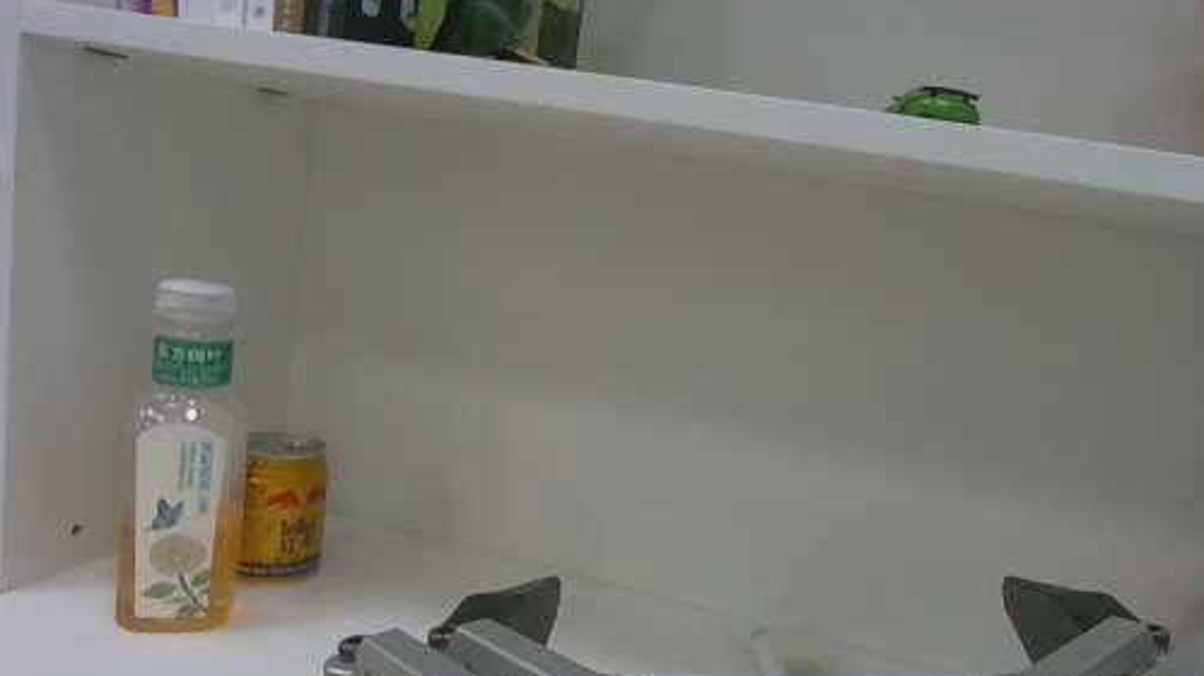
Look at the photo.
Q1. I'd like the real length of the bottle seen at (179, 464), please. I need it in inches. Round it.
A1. Approximately 8 in.

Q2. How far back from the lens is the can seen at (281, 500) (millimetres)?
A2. Approximately 622 mm.

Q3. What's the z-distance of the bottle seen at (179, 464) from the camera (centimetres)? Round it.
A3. Approximately 53 cm.

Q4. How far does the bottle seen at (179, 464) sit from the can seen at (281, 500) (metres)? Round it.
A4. Approximately 0.09 m.

